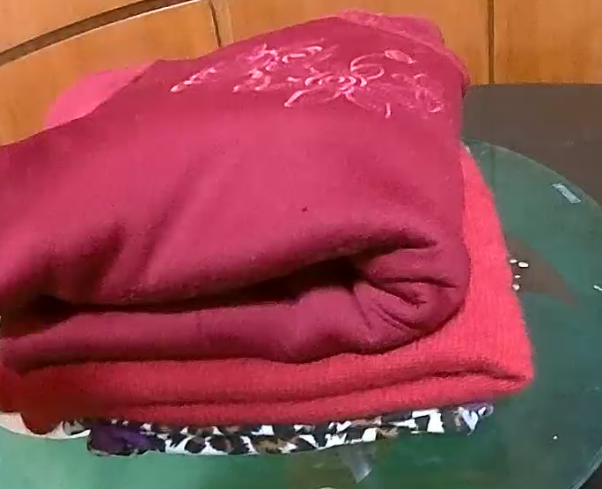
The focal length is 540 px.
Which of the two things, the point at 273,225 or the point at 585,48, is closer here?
the point at 273,225

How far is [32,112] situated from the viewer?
0.710m

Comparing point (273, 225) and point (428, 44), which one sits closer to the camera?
point (273, 225)

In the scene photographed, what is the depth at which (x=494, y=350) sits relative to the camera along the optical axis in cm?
18.9

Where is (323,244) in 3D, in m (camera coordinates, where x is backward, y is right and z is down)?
(-0.173, 0.007, 0.000)

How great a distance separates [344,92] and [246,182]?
0.188ft

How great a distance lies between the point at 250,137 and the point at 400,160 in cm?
5.2

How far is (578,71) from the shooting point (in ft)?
2.601

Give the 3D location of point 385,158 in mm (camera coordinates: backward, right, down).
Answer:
(-185, 28, -30)

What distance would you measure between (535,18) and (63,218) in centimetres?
79.1

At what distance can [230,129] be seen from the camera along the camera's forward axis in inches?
7.49

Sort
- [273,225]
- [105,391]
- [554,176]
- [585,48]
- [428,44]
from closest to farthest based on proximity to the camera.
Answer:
[273,225] < [105,391] < [428,44] < [554,176] < [585,48]

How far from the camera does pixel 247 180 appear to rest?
0.597ft

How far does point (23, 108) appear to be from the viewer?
2.308 ft

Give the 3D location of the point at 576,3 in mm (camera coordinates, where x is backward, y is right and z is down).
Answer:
(-733, 414, -418)

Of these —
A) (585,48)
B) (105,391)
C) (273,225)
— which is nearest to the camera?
(273,225)

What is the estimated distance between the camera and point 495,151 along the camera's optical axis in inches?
16.86

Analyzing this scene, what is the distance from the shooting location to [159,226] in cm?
18.2

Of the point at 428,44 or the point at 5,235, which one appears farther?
the point at 428,44

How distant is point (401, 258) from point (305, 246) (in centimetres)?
3.3

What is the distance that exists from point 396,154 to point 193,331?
0.097 metres

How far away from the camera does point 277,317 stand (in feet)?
0.636

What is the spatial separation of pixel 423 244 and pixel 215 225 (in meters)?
0.069
